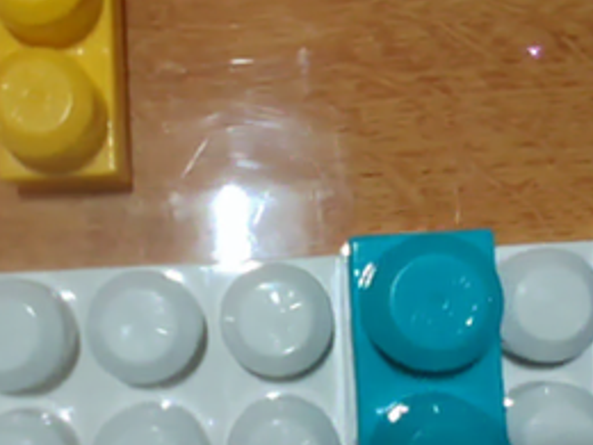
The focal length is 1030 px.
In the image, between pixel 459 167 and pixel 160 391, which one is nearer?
pixel 160 391

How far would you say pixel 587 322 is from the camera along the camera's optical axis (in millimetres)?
216

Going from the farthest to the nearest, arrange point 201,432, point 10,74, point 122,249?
1. point 122,249
2. point 10,74
3. point 201,432

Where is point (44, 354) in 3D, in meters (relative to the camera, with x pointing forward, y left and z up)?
(0.230, 0.057, -0.030)

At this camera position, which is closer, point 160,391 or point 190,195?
point 160,391

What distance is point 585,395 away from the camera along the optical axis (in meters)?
0.216

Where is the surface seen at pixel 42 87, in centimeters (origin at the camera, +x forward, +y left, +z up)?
(24.5, 6.0, 3.2)

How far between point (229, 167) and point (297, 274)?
74 millimetres

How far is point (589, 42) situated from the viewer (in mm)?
286

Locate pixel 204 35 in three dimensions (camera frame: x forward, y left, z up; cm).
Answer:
(28.6, 2.5, 5.1)

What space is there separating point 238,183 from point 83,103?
0.052 metres

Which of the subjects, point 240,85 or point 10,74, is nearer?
point 10,74

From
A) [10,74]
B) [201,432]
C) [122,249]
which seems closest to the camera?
[201,432]

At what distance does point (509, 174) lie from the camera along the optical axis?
281mm

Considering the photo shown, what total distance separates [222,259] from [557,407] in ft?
0.335

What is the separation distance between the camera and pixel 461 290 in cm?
18.0

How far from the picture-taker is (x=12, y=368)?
232mm

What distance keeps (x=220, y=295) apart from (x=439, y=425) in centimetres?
6.6

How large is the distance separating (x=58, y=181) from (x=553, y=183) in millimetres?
131

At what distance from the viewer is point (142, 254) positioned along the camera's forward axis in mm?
278

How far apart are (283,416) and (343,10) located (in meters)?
0.124

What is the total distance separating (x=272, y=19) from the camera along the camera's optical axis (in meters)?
0.286

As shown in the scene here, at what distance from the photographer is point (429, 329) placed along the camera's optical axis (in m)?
0.179
